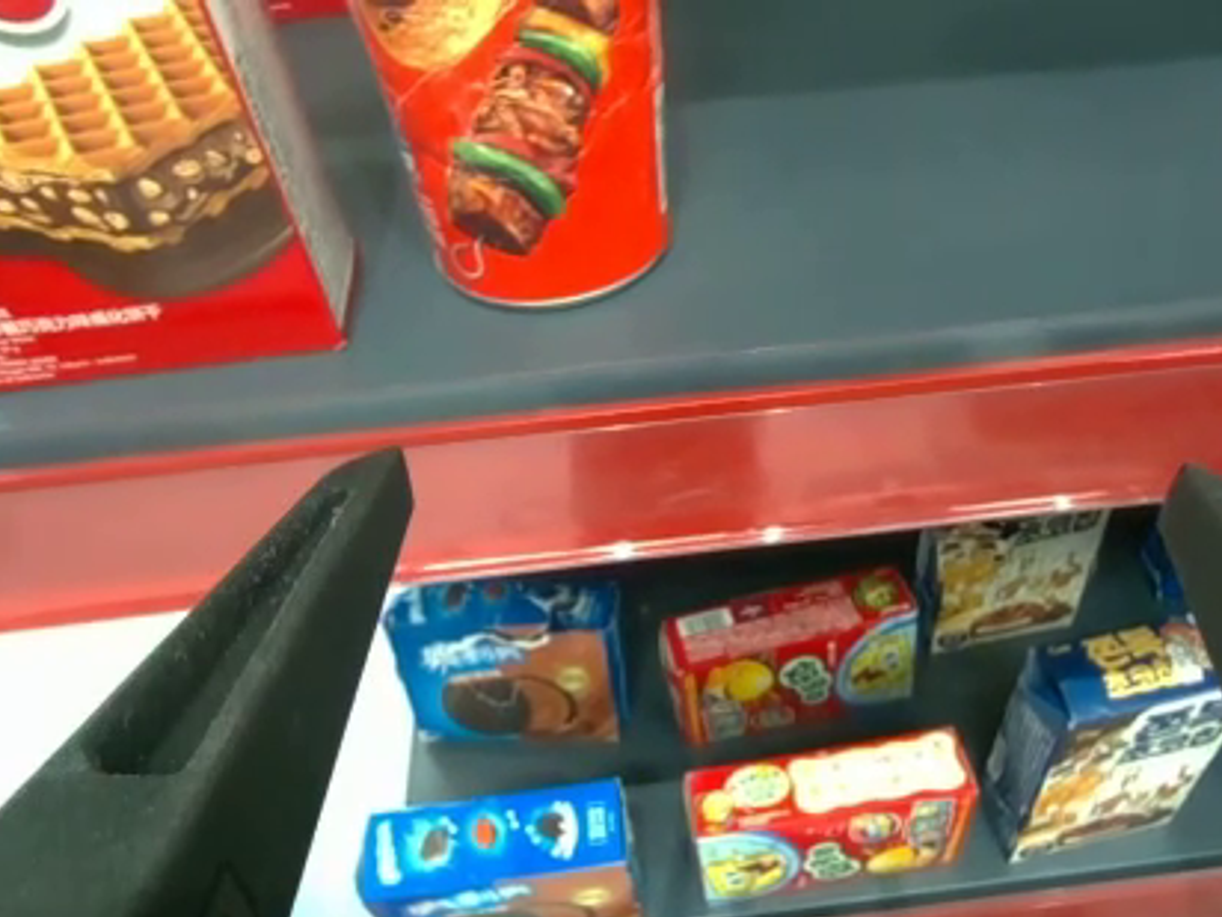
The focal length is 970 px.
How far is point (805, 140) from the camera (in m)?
0.309
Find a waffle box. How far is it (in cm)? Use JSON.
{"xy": [60, 176], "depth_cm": 20.8}
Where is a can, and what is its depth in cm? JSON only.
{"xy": [520, 78], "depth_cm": 21.7}
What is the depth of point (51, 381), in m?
0.248
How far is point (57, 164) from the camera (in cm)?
20.6
